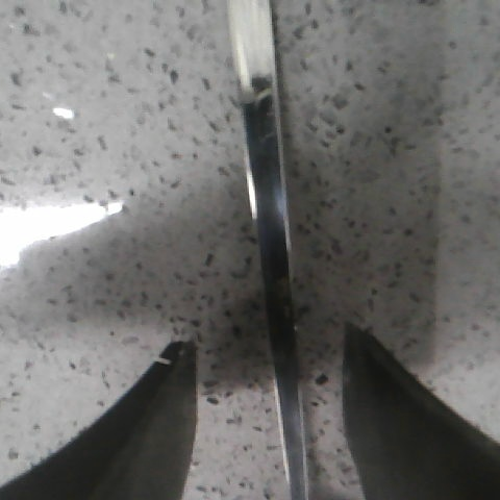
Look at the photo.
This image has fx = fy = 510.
sideways and up-down fingertip shift to the slim silver utensil handle at x=269, y=230:
0.002m to the left, 0.029m up
the slim silver utensil handle at x=269, y=230 along-axis distance ahead of gripper:
0.018m
